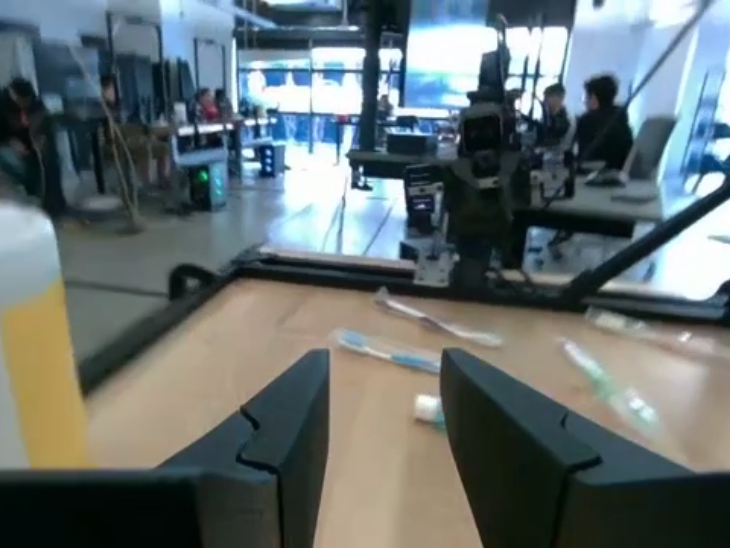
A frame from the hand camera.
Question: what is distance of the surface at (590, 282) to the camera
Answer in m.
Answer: 0.71 m

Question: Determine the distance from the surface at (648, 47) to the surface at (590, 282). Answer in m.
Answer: 3.42 m

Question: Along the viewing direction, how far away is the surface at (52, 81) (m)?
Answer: 4.13 m

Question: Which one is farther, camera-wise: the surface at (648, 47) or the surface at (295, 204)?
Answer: the surface at (295, 204)

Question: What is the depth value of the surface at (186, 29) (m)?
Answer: 4.88 m

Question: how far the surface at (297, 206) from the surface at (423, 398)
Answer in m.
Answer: 4.79 m

